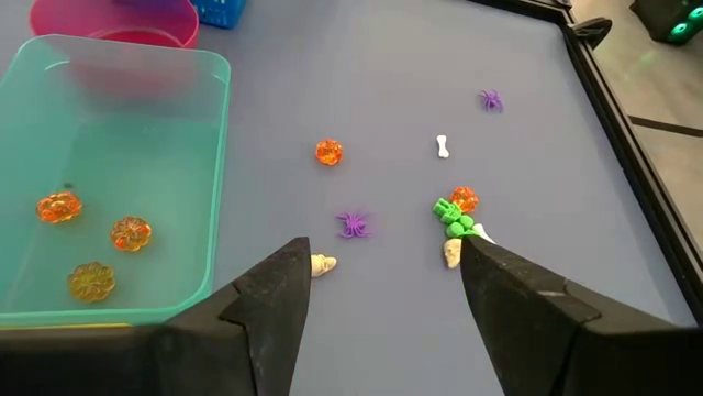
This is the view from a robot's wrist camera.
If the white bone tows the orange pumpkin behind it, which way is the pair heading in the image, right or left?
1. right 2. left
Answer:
1
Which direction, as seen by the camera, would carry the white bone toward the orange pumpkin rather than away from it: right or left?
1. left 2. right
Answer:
1
